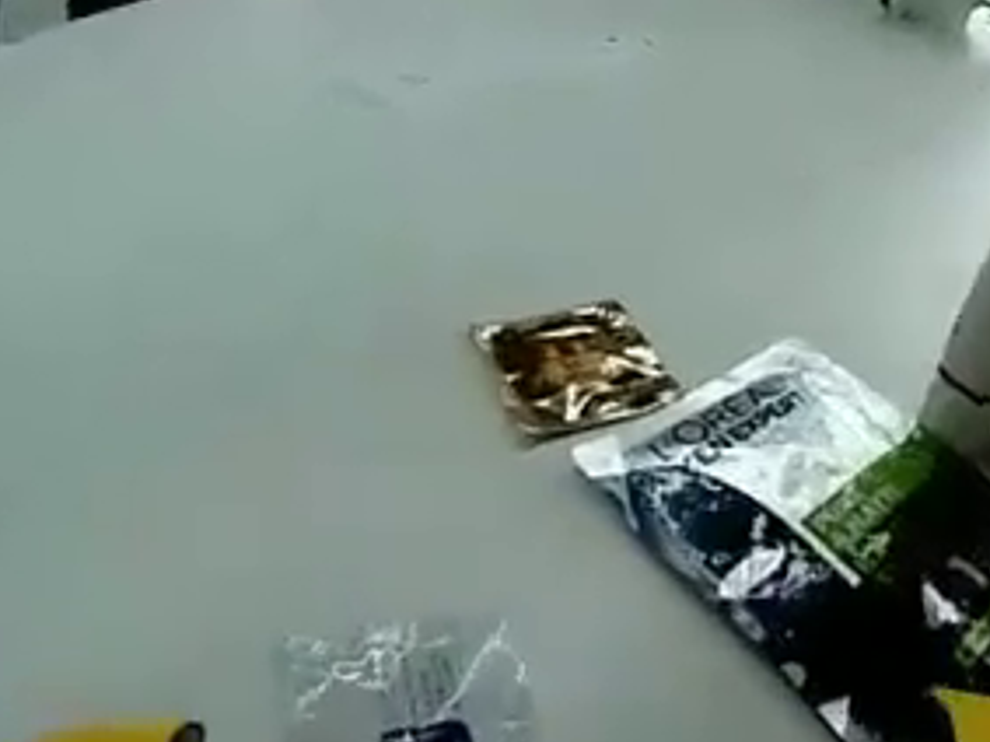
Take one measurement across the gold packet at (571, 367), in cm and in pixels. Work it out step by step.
Real size ≈ 6.1 cm
Edge pixels: (500, 385), (653, 347)
Size in pixels = √((653 - 500)² + (385 - 347)²) = 158 px
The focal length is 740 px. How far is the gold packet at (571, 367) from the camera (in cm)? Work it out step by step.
Distance = focal length · real size / size in pixels = 740 · 6.1 / 158 = 28.6 cm
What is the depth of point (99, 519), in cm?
20.1
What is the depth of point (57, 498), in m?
0.205
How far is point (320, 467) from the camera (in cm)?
22.7
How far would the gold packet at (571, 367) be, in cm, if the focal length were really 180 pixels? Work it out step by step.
Distance = focal length · real size / size in pixels = 180 · 6.1 / 158 = 6.9 cm
